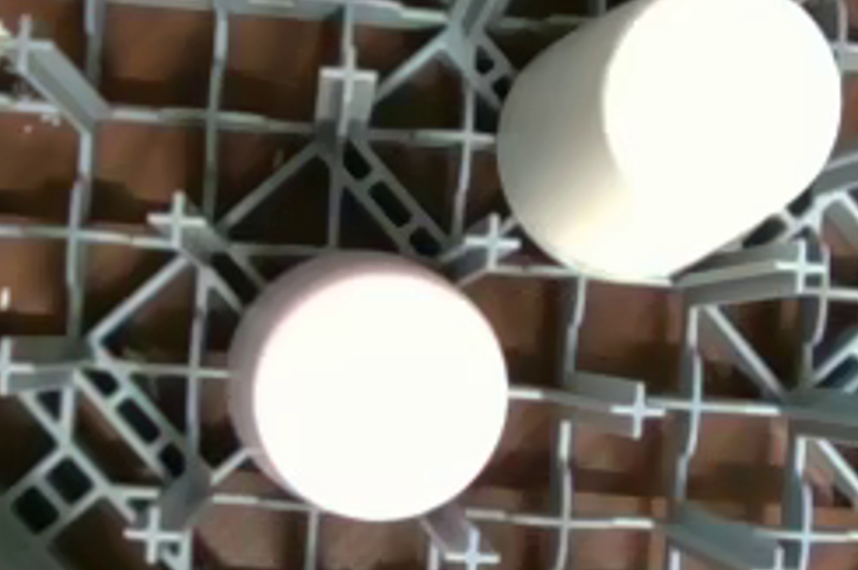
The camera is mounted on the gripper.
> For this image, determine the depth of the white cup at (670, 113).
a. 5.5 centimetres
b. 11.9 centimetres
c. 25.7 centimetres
c
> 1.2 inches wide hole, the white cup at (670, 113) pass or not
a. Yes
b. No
b
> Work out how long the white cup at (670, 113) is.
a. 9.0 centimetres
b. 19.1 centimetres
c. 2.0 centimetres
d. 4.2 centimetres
a
